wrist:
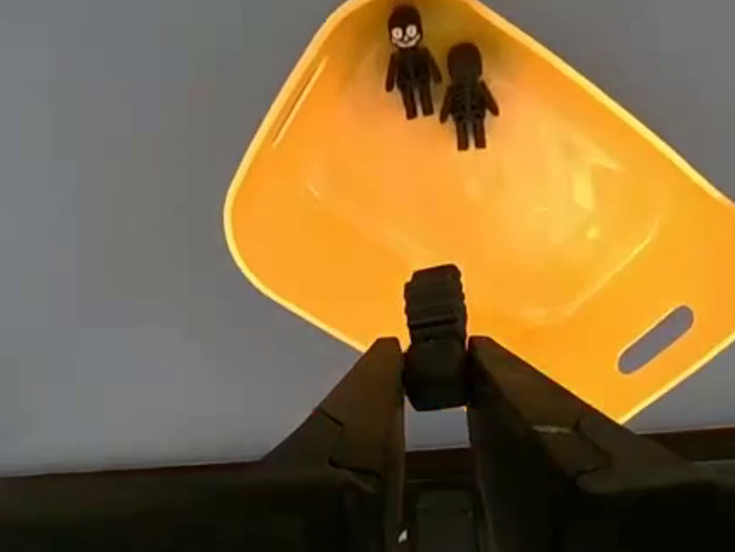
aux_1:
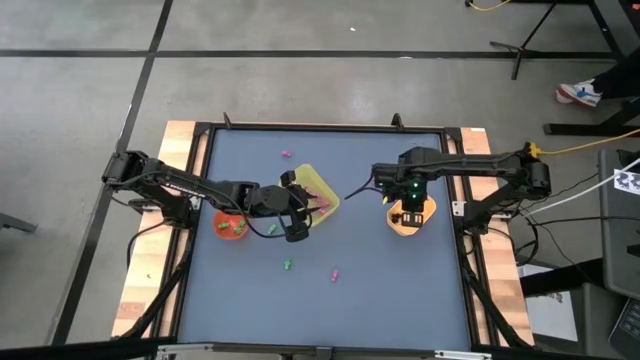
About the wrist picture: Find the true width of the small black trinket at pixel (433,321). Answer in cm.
I'd say 1.1 centimetres.
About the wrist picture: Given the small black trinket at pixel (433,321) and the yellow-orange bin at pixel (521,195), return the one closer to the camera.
Closer: the small black trinket
